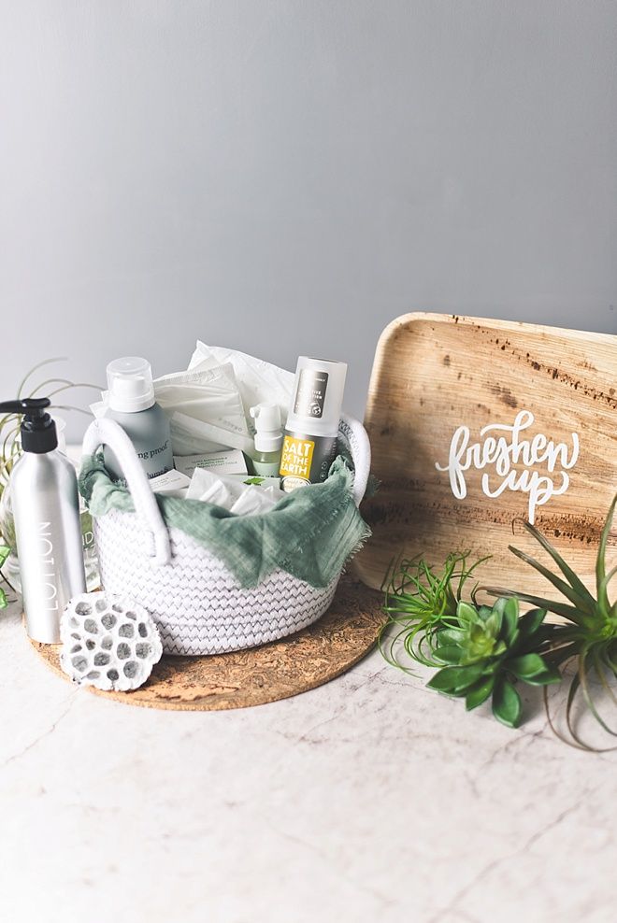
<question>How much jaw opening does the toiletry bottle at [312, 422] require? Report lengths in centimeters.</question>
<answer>4.1 cm.</answer>
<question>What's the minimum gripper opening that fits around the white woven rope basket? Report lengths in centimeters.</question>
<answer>21.8 cm.</answer>
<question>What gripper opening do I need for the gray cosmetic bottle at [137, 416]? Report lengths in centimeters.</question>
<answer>4.2 cm.</answer>
